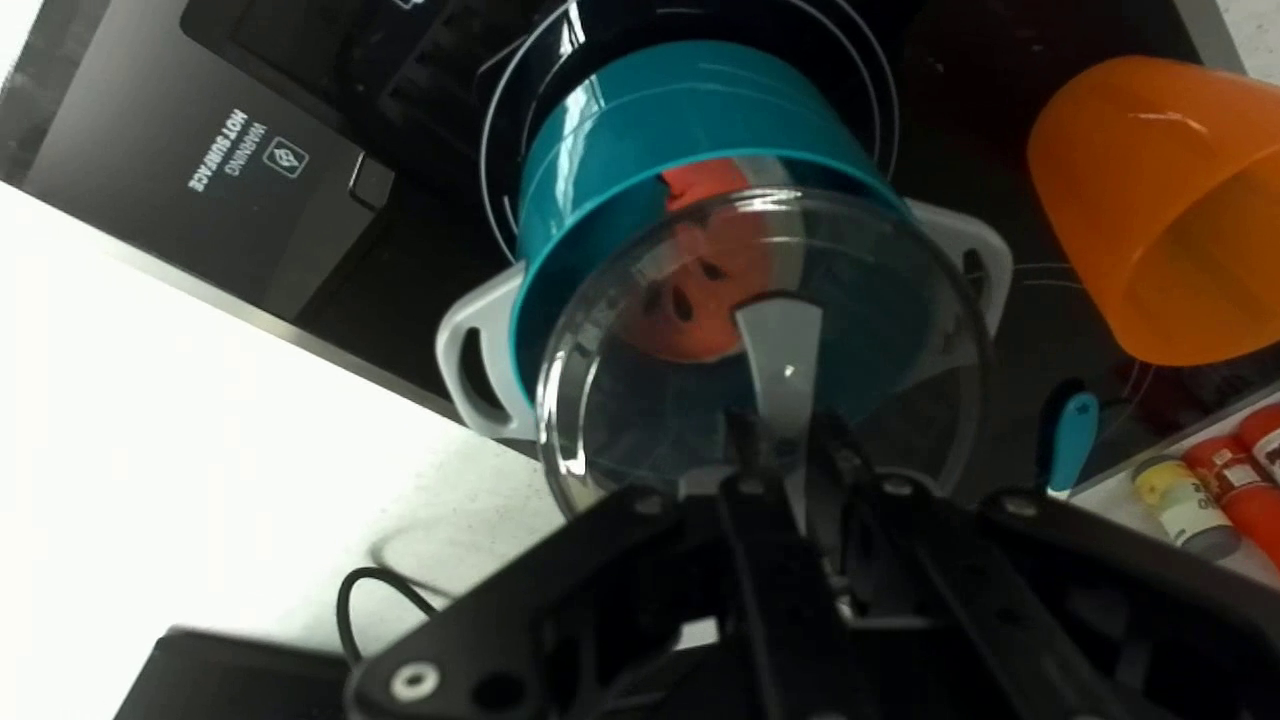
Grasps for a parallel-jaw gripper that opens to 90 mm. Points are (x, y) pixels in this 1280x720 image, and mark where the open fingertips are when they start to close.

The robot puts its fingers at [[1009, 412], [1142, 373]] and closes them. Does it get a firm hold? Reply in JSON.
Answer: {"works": false, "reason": "slips"}

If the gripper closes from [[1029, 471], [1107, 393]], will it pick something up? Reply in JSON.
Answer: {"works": false, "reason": "slips"}

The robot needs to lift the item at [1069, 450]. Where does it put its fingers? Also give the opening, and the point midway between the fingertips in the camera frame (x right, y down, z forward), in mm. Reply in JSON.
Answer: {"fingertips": [[1024, 440], [1108, 425]], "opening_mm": 44, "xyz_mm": [222, 37, 385]}

